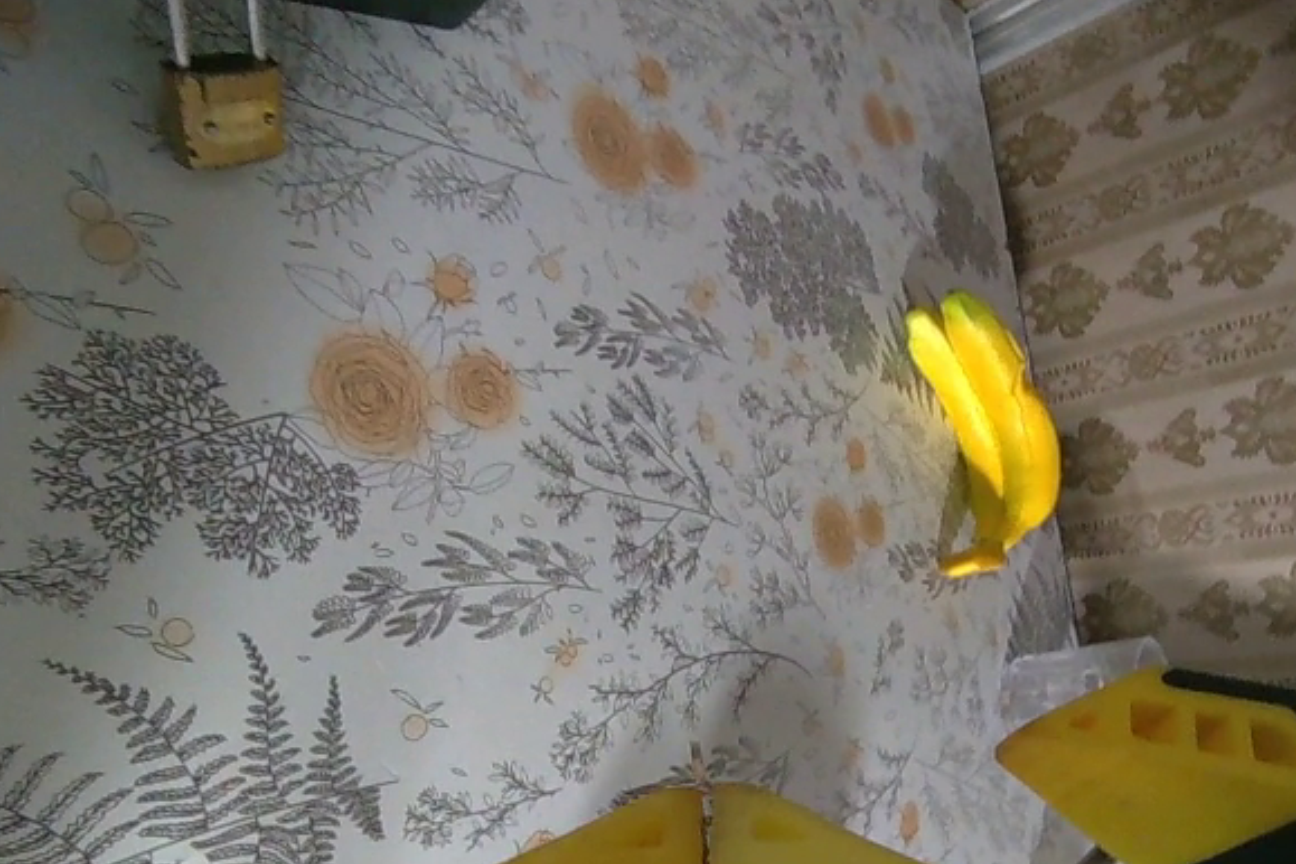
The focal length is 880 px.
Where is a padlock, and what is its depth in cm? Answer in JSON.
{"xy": [220, 97], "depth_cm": 22.9}
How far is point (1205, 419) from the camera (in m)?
0.700
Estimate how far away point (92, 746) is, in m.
0.204
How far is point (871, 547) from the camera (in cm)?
48.8
